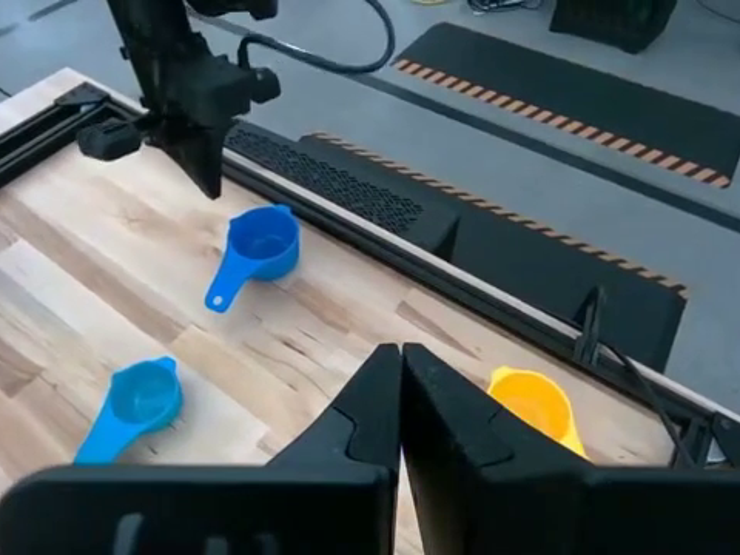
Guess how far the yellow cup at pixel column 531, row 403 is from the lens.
0.46 meters

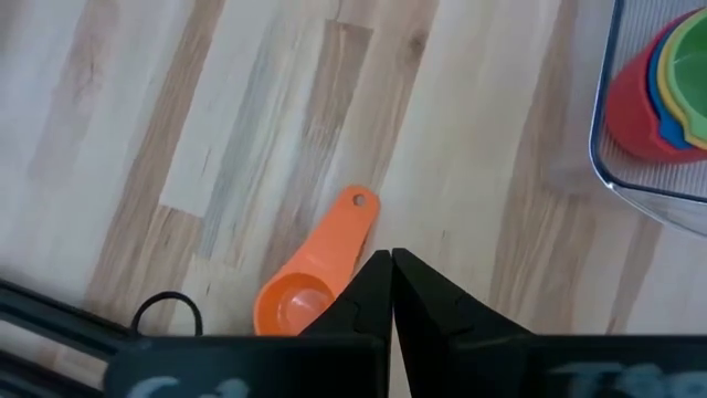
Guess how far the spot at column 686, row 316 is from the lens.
0.24 meters

